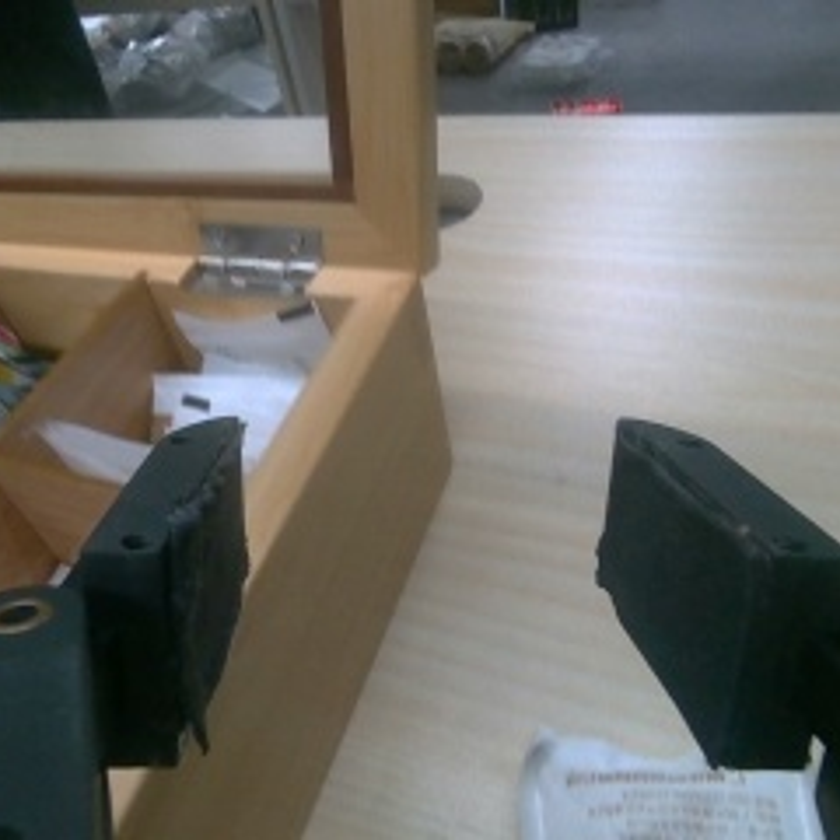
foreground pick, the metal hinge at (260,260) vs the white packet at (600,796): the white packet
